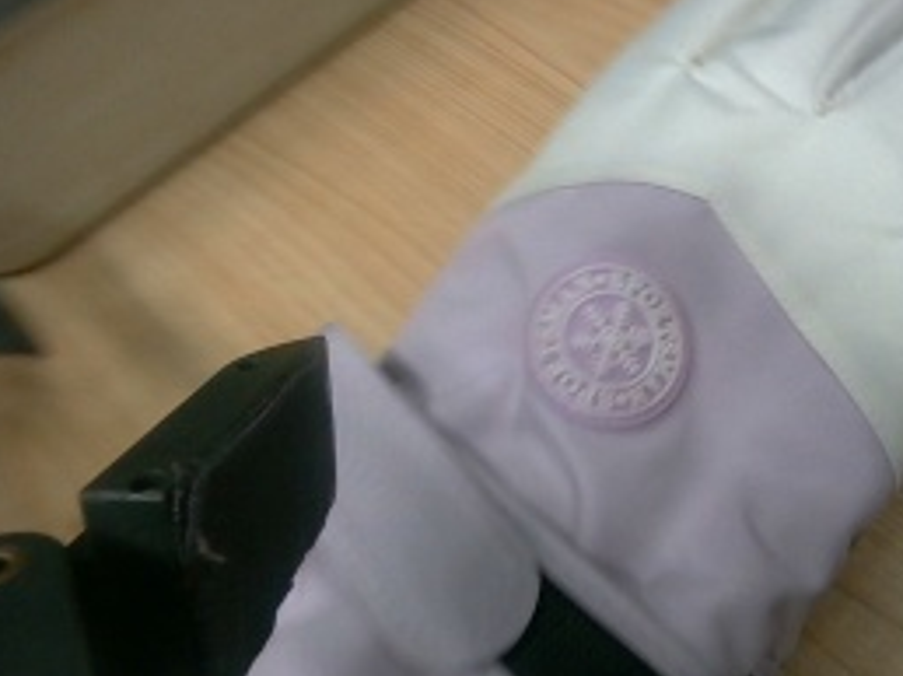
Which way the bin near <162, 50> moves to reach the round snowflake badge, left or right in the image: right.
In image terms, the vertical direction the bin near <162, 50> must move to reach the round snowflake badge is down.
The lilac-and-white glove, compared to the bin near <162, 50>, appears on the right side in the image.
